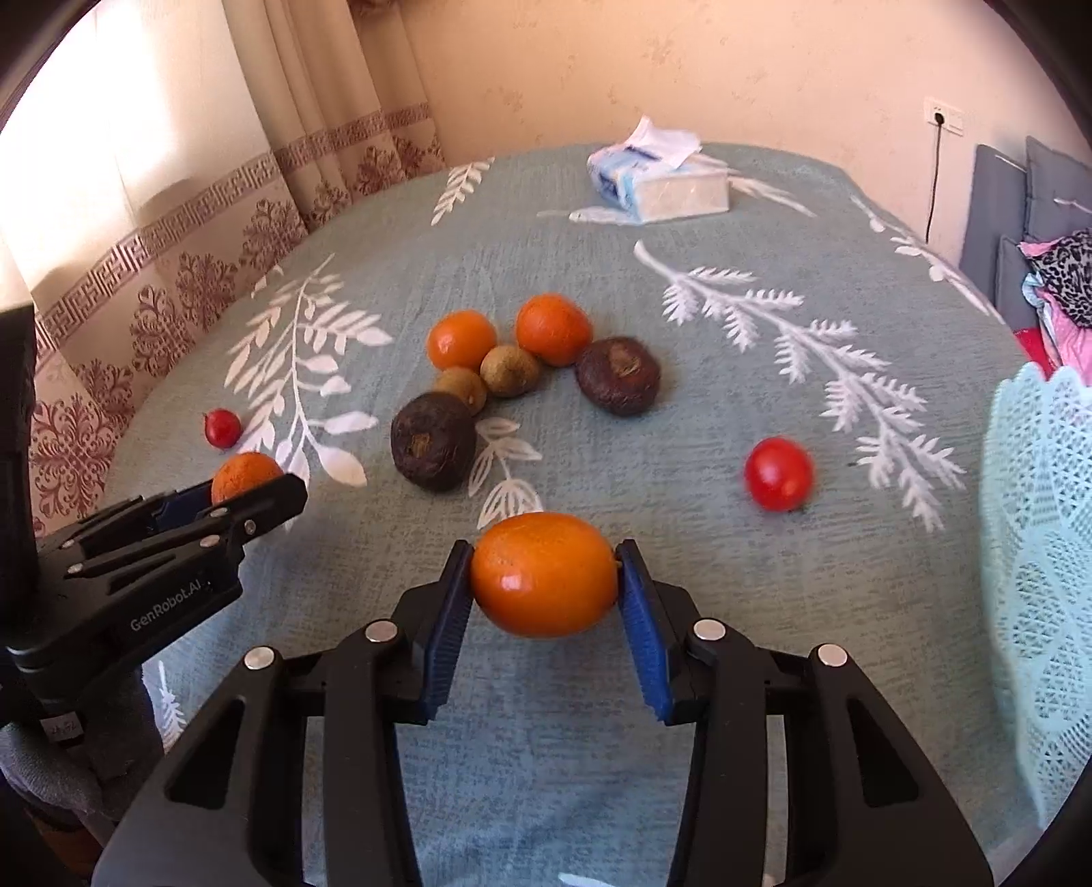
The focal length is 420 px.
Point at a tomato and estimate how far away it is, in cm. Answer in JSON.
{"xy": [779, 472], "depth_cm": 13.0}
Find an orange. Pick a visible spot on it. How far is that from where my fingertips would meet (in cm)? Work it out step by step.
Where the fingertips would meet: at (544, 563), depth ≈ 12.9 cm
Orange: at (544, 574), depth ≈ 10.1 cm
Ahead = object depth − fingertip depth = 10.1 − 12.9 = -2.8 cm
Right of the fingertips ≈ 0.0 cm
Down from the fingertips ≈ -0.5 cm
Straight-line distance = √(ahead² + right² + down²) = √((-2.8)² + 0.0² + (-0.5)²) = 2.8 cm
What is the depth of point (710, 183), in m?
0.287
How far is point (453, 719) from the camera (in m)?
0.114
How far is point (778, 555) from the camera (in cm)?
13.0
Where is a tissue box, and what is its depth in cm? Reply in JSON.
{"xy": [635, 180], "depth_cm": 28.3}
